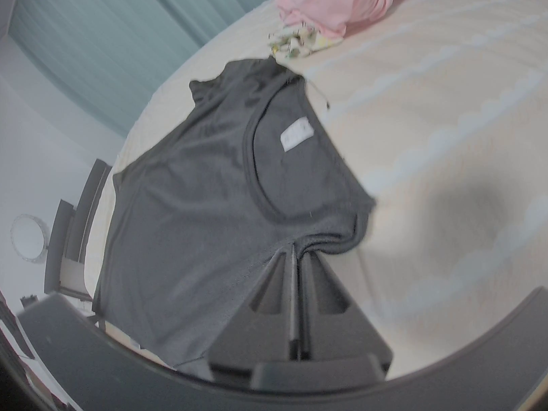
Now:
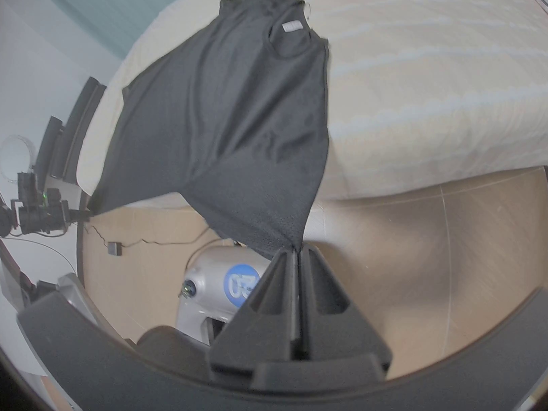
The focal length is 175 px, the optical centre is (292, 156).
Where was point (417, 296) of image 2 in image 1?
out of view
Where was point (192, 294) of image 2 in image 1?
out of view
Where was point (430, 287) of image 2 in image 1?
out of view
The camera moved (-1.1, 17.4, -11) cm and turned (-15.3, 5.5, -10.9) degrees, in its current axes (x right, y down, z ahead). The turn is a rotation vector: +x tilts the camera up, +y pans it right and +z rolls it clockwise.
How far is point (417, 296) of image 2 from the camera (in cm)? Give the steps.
Same point in image 1: out of view, so can't triangulate
Depth by eye ≈ 37.5 cm
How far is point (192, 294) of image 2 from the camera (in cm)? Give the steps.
Same point in image 1: out of view, so can't triangulate
Depth by eye ≈ 31.9 cm
